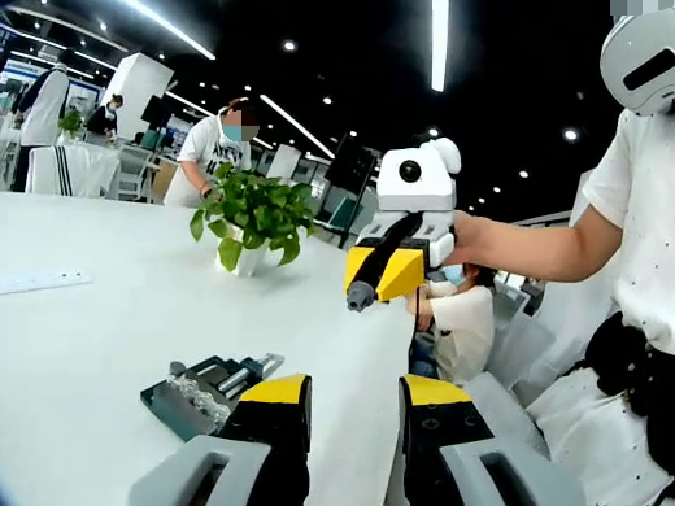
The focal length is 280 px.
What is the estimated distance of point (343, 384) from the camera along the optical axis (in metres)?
0.439

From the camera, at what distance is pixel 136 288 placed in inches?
16.92

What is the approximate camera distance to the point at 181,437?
0.662 ft

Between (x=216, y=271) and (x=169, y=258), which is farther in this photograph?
(x=216, y=271)

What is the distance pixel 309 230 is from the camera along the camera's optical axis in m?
0.769

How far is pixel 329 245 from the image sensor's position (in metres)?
1.883

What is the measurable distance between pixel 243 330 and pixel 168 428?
0.277 metres

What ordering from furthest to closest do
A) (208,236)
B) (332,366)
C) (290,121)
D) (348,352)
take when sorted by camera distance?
(290,121) → (208,236) → (348,352) → (332,366)

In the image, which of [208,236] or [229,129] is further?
[229,129]

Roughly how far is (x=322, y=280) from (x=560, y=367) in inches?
78.19

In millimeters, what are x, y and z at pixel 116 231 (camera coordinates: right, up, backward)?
(-644, 68, -606)

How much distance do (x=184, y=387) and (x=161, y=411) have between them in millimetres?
43

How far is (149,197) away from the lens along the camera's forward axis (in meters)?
3.171

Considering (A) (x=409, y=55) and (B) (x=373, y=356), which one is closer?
(B) (x=373, y=356)

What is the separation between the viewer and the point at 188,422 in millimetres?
196

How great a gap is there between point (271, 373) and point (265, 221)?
1.295ft

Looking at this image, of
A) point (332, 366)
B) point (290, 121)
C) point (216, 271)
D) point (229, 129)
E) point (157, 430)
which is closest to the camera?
point (157, 430)

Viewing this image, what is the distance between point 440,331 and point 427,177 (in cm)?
105.0

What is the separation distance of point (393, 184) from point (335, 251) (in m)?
1.491

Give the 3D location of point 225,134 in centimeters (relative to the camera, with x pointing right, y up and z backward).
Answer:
(-67.9, 71.5, -144.8)

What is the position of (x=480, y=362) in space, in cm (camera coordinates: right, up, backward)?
(65.0, -49.7, -105.6)

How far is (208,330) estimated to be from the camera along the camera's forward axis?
0.430 m

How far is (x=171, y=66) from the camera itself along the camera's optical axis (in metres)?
4.240
